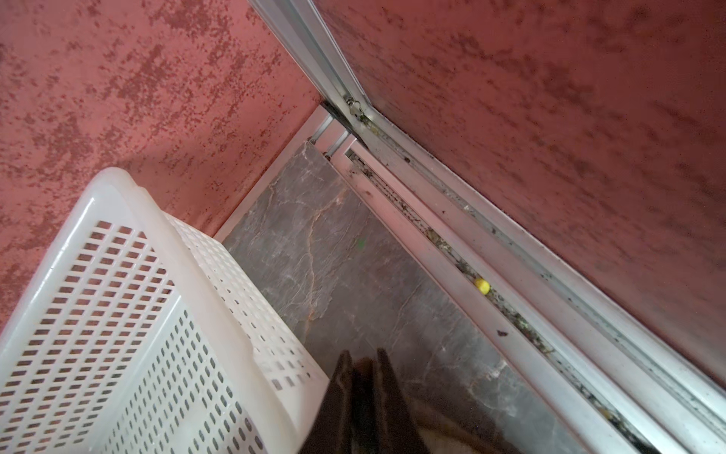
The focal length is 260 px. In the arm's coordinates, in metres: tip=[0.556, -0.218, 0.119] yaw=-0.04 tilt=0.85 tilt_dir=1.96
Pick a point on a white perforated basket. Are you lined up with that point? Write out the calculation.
White perforated basket: pixel (129, 235)
Spot straight below the gripper: (416, 333)
Offset right in the image ≈ -0.223 m
Offset up in the image ≈ 0.072 m
Image right, in the arm's axes = (cos(yaw), sin(yaw)) = (cos(-0.04), sin(-0.04)) = (0.999, -0.040)
Image up, in the arm's axes = (-sin(yaw), cos(yaw)) = (0.040, 0.999)
Move = offset right * image right + offset up * image up = -0.223 * (0.999, -0.040) + 0.072 * (0.040, 0.999) = (-0.220, 0.081) m
New position = tip + move = (0.556, -0.218) + (-0.220, 0.081) = (0.336, -0.137) m
Length of the move = sqrt((-0.220)^2 + 0.081^2) = 0.234 m
Lined up (within 0.02 m)? 0.234 >= 0.02, so no
